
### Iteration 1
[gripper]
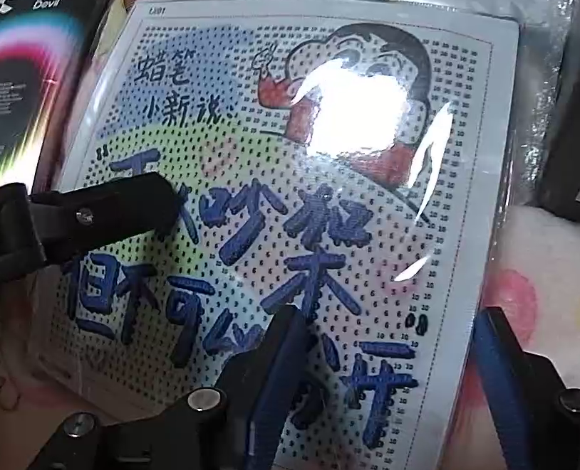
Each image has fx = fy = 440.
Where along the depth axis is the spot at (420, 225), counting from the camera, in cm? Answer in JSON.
{"answer_cm": 12.2}

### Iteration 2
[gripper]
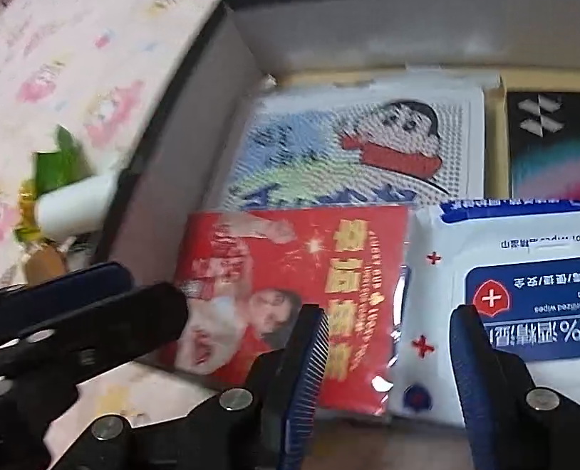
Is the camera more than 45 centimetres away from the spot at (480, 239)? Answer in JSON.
{"answer": false}
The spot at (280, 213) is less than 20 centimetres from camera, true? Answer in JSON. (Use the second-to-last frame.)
{"answer": true}
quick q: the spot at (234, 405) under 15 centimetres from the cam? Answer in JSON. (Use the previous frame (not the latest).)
{"answer": true}
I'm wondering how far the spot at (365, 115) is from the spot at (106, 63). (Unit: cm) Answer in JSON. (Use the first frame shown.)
{"answer_cm": 12.8}
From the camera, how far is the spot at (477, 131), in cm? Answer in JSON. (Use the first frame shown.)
{"answer_cm": 12.0}
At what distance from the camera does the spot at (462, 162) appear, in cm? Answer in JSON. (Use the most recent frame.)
{"answer_cm": 22.0}
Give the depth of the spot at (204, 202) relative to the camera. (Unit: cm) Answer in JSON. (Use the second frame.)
{"answer_cm": 28.1}
